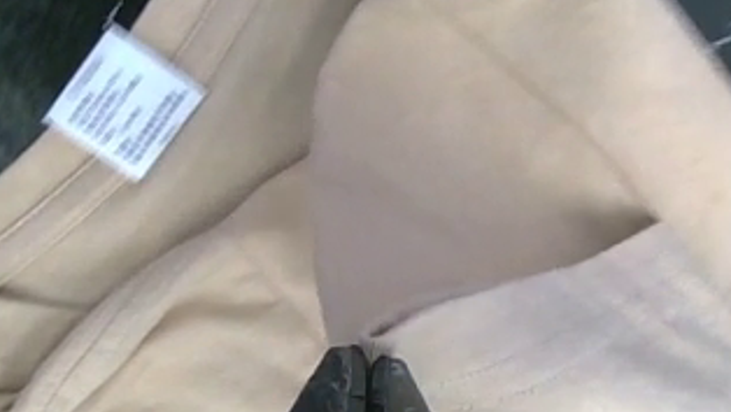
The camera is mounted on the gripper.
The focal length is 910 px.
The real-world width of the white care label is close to 30 mm.
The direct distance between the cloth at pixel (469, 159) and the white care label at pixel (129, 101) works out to 99 mm.
